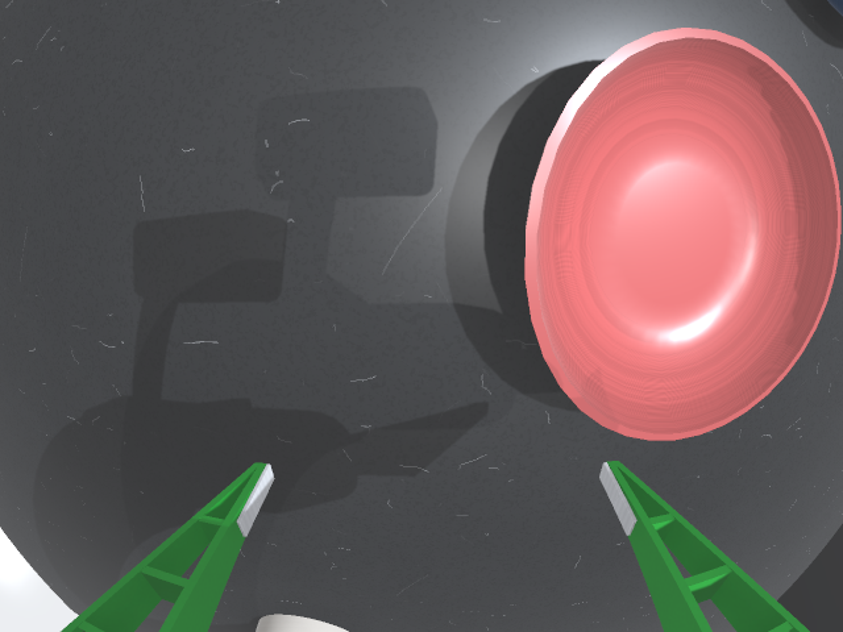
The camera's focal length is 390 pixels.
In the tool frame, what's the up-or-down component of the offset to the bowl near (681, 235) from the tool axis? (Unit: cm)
6.0 up
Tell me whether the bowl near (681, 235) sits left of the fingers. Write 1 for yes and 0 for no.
0
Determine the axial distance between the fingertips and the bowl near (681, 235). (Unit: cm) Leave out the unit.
4.9
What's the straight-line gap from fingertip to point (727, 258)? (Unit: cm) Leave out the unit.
13.6
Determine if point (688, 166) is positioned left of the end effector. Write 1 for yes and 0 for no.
0
